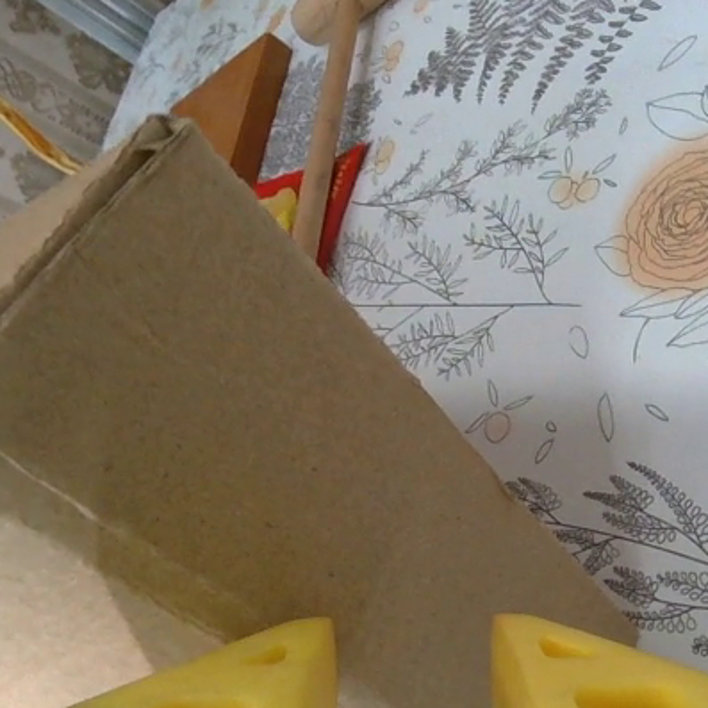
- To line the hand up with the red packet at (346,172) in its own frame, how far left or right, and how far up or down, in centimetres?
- You'd move 2.5 cm left and 2.7 cm up.
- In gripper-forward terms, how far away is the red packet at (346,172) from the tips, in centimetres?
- 24.5 cm ahead.
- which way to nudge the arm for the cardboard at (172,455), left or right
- Left, as far as I can tell.
